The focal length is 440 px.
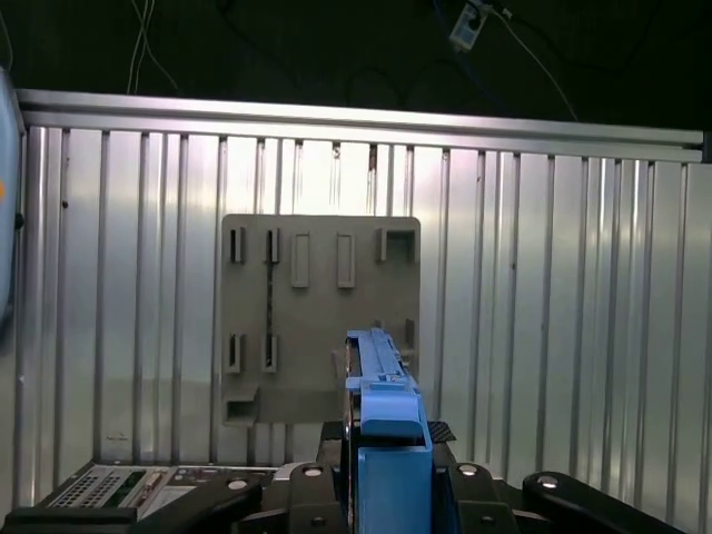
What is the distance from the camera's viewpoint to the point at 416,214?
48.0 centimetres

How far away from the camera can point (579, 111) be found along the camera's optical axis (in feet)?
4.477

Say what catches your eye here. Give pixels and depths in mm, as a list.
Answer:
- disk [381,373]: 167 mm
- grey parts holder [324,323]: 463 mm

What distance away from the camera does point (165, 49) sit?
1.274 metres

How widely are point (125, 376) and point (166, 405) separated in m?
0.052

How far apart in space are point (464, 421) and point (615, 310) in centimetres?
21.3

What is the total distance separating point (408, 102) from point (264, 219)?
1005 mm

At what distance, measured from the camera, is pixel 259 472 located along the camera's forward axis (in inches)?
17.94

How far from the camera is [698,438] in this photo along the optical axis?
50.6 cm

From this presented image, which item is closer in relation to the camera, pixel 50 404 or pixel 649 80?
pixel 50 404

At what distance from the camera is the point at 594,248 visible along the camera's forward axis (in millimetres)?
496

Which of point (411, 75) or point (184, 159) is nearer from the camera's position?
point (184, 159)

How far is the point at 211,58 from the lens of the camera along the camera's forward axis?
1281 millimetres

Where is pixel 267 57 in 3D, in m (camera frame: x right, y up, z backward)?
(-0.252, 0.631, -1.290)

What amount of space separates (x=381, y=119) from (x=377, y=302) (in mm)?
196

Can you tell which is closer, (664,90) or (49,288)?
(49,288)

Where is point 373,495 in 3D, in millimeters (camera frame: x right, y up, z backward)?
(6, -63, -123)

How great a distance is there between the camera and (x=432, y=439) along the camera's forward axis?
0.141 meters
